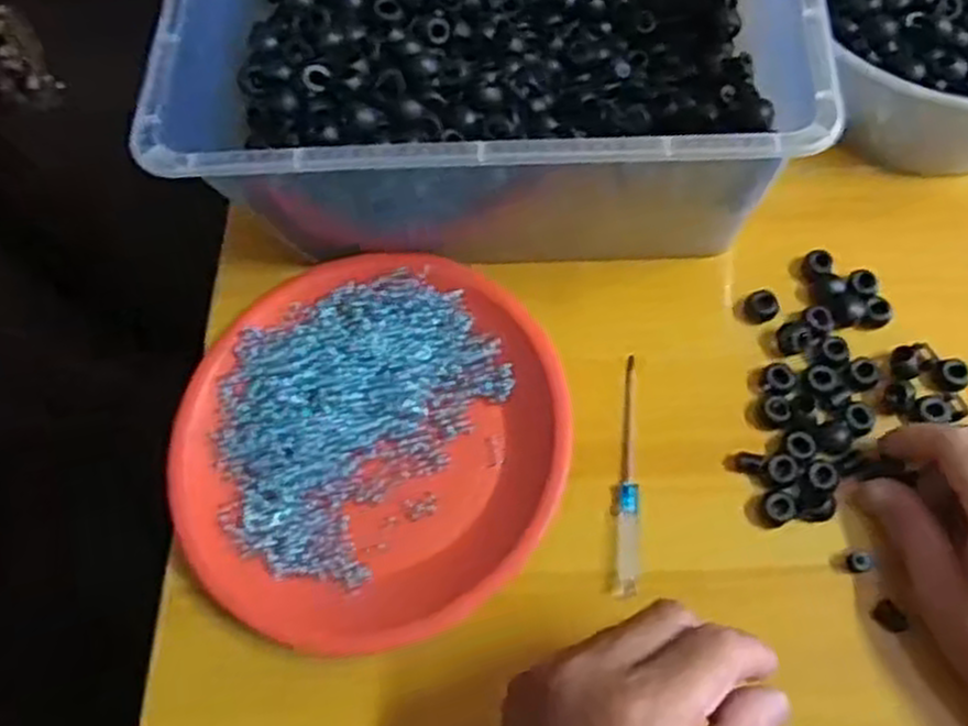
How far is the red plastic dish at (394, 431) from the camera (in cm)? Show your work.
Opposite edges: (168, 454), (571, 454)
Real span: about 21.3 cm
Apparent span = 571 - 168 = 403 px
Focal length: about 850 px
Distance from the camera = focal length * real span / apparent span = 850 * 21.3 / 403 = 44.9 cm
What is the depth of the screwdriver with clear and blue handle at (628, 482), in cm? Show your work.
Opposite edges: (626, 357), (626, 596)
Real span: about 12.4 cm
Apparent span = 596 - 357 = 239 px
Distance from the camera = focal length * real span / apparent span = 850 * 12.4 / 239 = 44.1 cm
